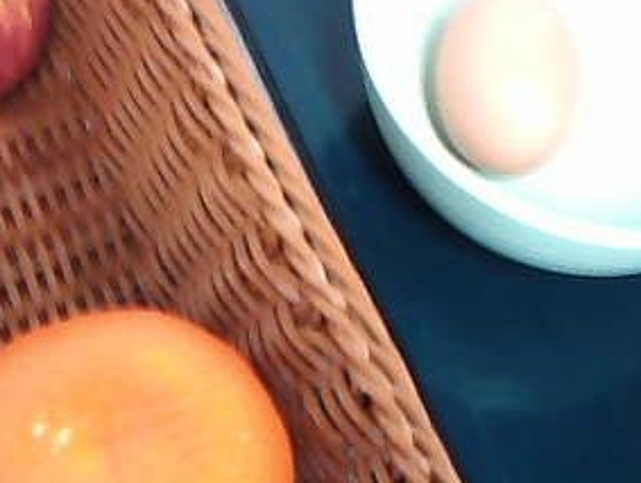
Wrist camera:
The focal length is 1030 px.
Between the spot at [157, 21] and the spot at [175, 445], the lens is nearest to the spot at [175, 445].
Measured point to point, the spot at [567, 404] and the spot at [451, 302] are 45 mm apart.
Seen from the camera, the spot at [451, 302] lies at a depth of 305 mm.
Along the optical axis, the spot at [345, 46] is offset behind the spot at [488, 327] by 46 mm.
